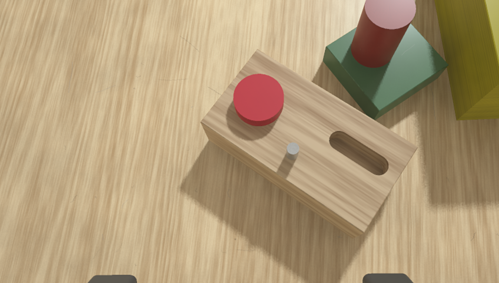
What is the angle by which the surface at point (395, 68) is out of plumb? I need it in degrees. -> 90
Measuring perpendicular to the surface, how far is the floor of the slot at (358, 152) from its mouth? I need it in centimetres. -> 1.5
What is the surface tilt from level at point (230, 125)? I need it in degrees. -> 0
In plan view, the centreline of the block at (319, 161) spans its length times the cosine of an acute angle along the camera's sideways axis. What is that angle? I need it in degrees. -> 36
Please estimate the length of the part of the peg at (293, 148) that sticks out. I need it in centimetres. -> 1.4
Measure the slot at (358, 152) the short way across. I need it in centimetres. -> 1.3
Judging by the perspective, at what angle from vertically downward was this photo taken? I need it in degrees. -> 18
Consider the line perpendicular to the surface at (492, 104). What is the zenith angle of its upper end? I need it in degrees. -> 90
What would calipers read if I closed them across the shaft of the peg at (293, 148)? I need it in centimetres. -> 0.8
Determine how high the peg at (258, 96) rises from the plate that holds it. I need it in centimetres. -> 1.0
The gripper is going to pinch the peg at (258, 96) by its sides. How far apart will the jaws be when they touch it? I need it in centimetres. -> 3.4
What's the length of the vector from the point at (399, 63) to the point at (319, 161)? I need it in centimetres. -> 10.2
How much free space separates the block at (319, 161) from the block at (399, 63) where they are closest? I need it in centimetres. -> 1.5
